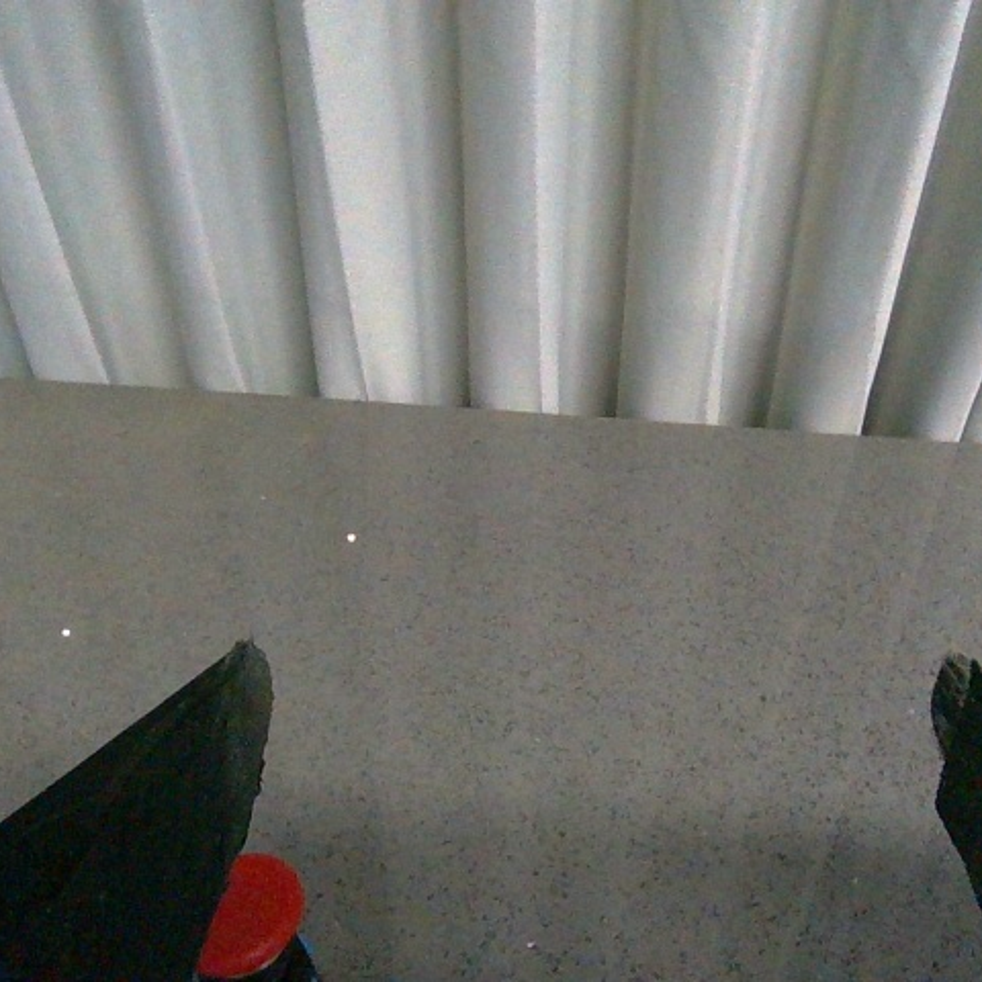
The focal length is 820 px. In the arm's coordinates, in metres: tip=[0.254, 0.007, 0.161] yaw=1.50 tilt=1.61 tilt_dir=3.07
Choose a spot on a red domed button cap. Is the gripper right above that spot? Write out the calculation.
Red domed button cap: at (248, 917)
Where the gripper would land: below the image
Offset right in the image: about -0.081 m
Offset up in the image: about 0.068 m
Image right, in the arm's axes = (cos(yaw), sin(yaw)) = (cos(1.50), sin(1.50)) = (0.071, 0.997)
Image up, in the arm's axes = (-sin(yaw), cos(yaw)) = (-0.997, 0.071)
Move = offset right * image right + offset up * image up = -0.081 * (0.071, 0.997) + 0.068 * (-0.997, 0.071) = (-0.074, -0.076) m
Goal = tip + move = (0.254, 0.007) + (-0.074, -0.076) = (0.180, -0.069) m
Length of the move = sqrt((-0.074)^2 + (-0.076)^2) = 0.106 m
Lined up (within 0.02 m)? 0.106 >= 0.02, so no
